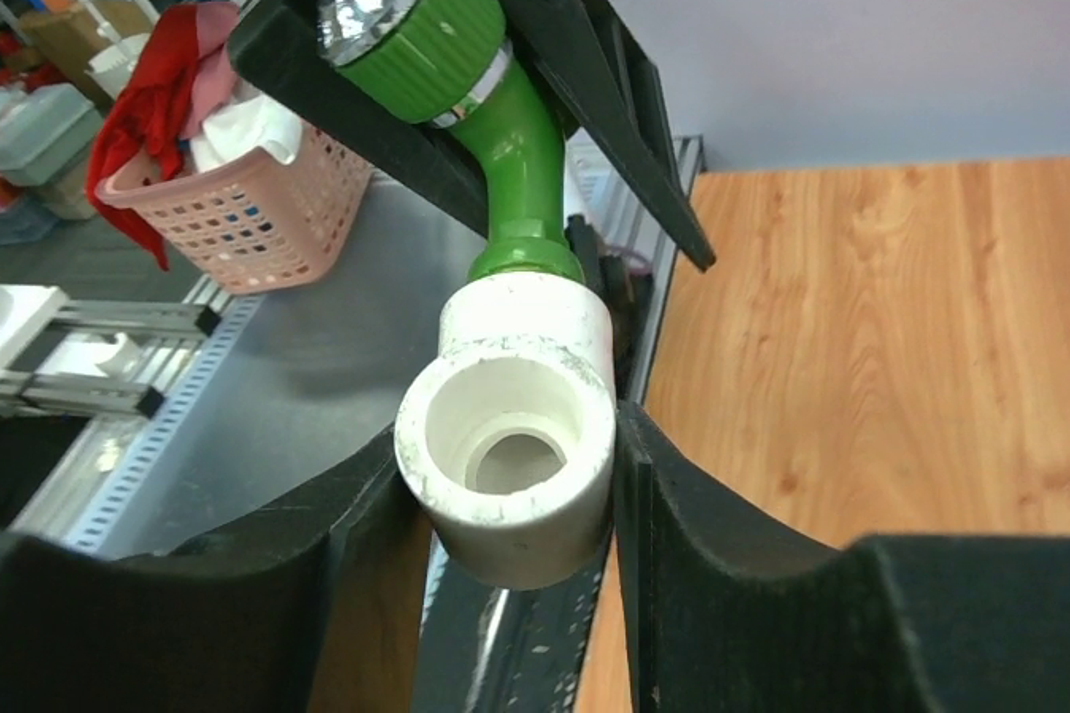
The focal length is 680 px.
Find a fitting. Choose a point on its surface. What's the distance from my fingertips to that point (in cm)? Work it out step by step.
Where the fingertips would meet: pixel (527, 418), depth ≈ 14.9 cm
Fitting: pixel (507, 418), depth ≈ 11.9 cm
Forward = object depth - fingertip depth = 11.9 - 14.9 = -3.0 cm
Right of the fingertips ≈ -0.2 cm
Down from the fingertips ≈ -0.4 cm
Total distance = √(forward² + right² + down²) = √((-3.0)² + (-0.2)² + (-0.4)²) = 3.0 cm
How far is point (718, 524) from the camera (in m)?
0.081
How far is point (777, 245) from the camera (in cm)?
62.0
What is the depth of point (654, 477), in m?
0.098
